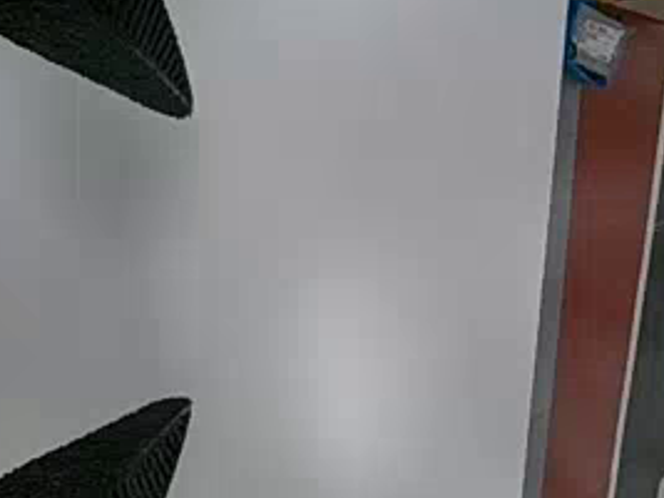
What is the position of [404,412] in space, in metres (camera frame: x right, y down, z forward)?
(0.053, 0.119, 0.387)

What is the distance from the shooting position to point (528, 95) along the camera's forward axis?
1.319 ft

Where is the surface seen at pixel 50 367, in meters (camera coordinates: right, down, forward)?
(-0.116, 0.050, 0.242)

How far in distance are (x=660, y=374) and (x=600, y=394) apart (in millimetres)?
926

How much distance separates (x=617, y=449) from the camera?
297.0cm

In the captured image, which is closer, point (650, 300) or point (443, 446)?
point (443, 446)

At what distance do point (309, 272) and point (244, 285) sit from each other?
0.132 ft

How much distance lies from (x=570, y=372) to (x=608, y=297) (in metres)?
0.431

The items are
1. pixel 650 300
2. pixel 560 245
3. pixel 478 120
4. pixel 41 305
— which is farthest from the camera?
pixel 650 300

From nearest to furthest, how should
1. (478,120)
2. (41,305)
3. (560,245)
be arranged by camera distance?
(41,305), (478,120), (560,245)

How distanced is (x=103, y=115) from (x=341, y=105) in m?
0.122

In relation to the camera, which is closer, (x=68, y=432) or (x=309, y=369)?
(x=68, y=432)

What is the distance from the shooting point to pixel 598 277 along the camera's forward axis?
236.3 cm

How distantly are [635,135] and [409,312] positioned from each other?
2.465m

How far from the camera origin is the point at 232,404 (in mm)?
300

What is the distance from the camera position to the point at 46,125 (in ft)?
0.731

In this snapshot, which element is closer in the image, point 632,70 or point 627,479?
point 632,70

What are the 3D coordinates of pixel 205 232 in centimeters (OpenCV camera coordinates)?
(-6.0, -0.8, 27.0)

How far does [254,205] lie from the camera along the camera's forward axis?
28.4 cm

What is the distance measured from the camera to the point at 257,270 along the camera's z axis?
0.959 ft

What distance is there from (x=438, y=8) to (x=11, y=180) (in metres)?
0.248

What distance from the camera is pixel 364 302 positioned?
344 mm

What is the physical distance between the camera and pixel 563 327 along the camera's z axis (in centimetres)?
222.2
